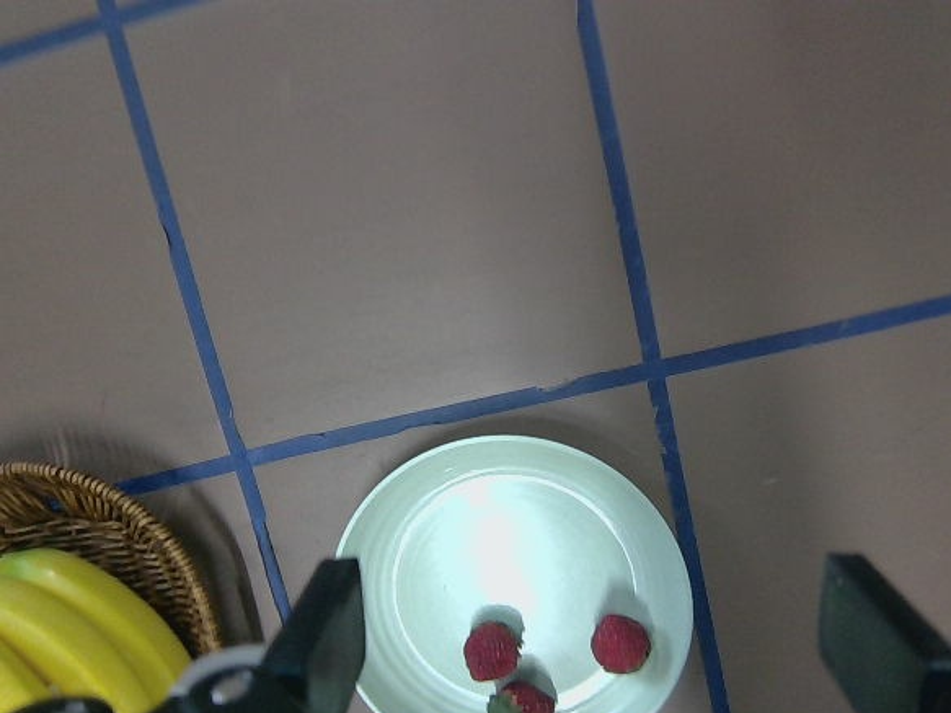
Compared with the jaws, the plate seen at x=519, y=531 is off to the left.
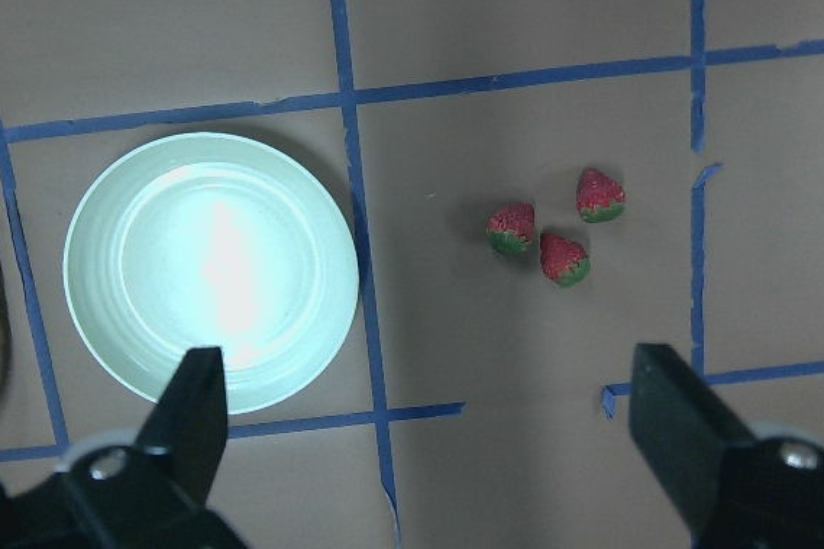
Compared with the jaws, the plate seen at x=207, y=241 is off to the left.
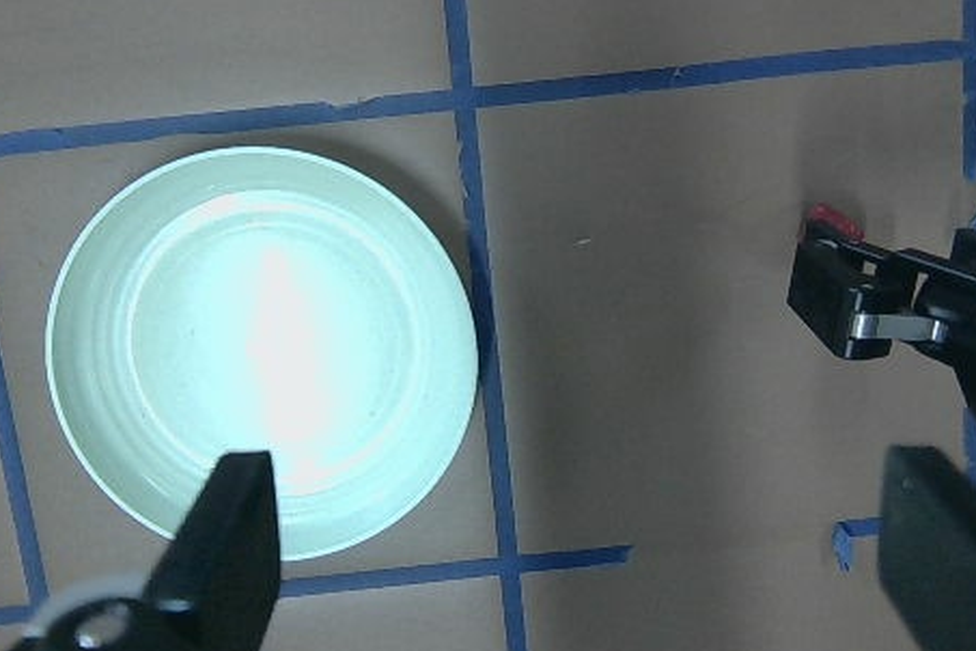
Compared with the jaws, the plate seen at x=255, y=300 is off to the left.
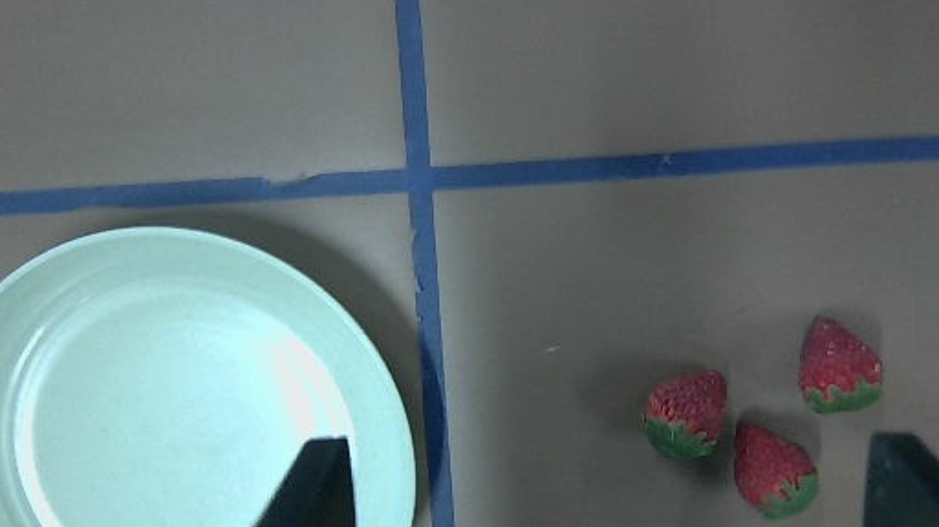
Compared with the jaws, the plate seen at x=141, y=379 is off to the left.
